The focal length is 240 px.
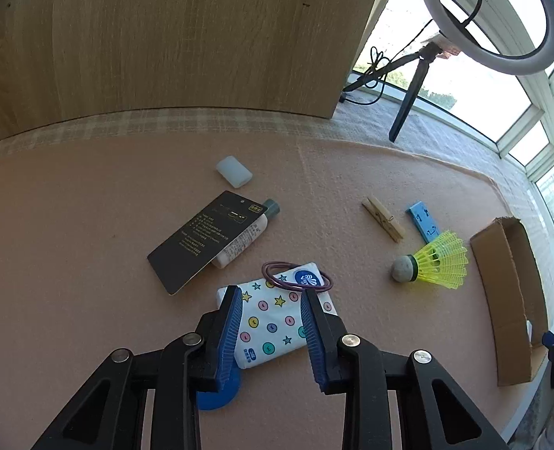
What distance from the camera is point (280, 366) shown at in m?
0.153

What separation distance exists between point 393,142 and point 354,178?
0.476 feet

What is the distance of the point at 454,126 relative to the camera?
1.732 feet

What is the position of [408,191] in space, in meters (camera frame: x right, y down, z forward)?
(0.176, -0.045, 0.288)

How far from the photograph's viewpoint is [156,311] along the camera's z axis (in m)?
0.149

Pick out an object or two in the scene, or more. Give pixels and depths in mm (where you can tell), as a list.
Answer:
- tissue pack (274, 319): 141 mm
- small tube (246, 237): 178 mm
- cardboard box (506, 300)

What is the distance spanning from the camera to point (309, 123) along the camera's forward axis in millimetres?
300

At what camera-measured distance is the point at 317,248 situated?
0.209 meters

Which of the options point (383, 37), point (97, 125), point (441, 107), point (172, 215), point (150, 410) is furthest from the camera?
point (441, 107)

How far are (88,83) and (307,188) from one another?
0.942 feet

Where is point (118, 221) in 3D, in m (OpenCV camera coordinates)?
(-0.132, -0.004, 0.171)

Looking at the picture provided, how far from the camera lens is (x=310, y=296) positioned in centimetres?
10.5

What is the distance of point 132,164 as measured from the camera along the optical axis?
0.200 metres

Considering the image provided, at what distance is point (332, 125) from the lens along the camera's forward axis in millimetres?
315

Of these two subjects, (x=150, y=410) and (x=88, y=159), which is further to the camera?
(x=88, y=159)

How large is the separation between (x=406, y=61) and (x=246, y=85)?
0.279 m

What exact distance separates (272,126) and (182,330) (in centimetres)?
24.0

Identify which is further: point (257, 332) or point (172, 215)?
point (172, 215)
